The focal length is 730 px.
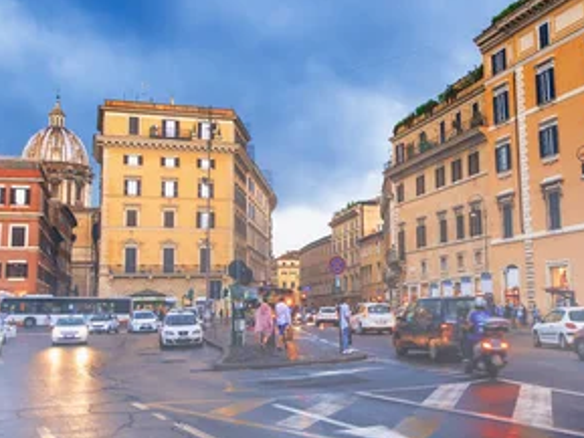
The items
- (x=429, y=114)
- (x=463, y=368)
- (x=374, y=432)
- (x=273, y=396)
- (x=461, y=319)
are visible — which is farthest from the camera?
(x=429, y=114)

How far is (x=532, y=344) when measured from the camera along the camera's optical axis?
28.7 metres

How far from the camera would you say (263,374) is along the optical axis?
18.2m

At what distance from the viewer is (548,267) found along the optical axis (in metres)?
41.0

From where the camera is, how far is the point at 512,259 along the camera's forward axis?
44759mm

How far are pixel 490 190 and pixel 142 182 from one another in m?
44.7

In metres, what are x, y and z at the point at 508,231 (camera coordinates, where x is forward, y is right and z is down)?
(45.60, 13.79, 0.77)

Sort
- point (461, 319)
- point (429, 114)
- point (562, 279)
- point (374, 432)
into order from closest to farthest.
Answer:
point (374, 432) < point (461, 319) < point (562, 279) < point (429, 114)

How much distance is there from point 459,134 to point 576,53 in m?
13.3

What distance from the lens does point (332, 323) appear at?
52.9 meters

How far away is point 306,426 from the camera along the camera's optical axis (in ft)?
32.3

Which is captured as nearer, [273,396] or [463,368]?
[273,396]

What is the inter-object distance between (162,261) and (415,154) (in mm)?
33415

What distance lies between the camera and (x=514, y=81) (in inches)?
1780

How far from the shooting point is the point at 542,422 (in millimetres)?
9469

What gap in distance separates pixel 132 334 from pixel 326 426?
43.1 m

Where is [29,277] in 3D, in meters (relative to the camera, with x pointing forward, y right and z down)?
(75.46, -25.75, 5.75)

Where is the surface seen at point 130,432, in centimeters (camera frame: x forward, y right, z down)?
(987, -208, 279)

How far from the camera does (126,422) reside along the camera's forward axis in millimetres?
10823

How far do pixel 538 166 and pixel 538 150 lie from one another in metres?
0.98

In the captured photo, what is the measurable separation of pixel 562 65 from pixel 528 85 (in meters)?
3.45

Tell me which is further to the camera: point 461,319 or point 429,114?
point 429,114

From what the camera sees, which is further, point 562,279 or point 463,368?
point 562,279
